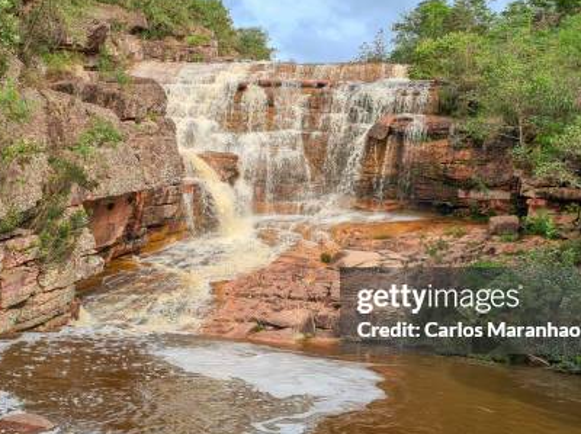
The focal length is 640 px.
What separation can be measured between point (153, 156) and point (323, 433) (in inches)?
406

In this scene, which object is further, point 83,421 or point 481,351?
point 481,351

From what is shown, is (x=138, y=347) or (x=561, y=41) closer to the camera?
(x=138, y=347)

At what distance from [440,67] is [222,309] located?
553 inches

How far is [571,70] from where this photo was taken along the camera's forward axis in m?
18.9

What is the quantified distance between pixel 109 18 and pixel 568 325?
81.1 feet

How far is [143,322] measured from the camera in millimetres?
13351

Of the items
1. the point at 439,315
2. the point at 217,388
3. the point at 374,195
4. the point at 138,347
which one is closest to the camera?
the point at 217,388

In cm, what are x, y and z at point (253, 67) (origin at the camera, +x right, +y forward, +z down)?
(-155, 2640, -622)

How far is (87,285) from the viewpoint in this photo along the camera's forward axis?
14.7 meters

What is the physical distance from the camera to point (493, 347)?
12.9 m

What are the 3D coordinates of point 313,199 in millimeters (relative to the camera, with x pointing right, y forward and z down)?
(727, 21083, -579)

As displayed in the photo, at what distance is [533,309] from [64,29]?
14005 millimetres

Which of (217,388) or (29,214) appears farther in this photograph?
(29,214)

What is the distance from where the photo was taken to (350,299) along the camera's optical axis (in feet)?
48.0

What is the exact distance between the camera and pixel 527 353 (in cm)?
1249

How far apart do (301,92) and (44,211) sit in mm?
12599

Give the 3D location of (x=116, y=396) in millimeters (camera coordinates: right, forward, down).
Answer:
(-2274, 8340, 2355)

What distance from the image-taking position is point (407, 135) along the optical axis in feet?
66.9

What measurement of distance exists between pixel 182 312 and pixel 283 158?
8650 millimetres

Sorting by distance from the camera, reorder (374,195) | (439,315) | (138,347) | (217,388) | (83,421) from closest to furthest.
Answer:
(83,421) → (217,388) → (138,347) → (439,315) → (374,195)

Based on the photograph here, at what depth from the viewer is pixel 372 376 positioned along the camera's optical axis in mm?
10681

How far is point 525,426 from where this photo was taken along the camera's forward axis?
27.4ft
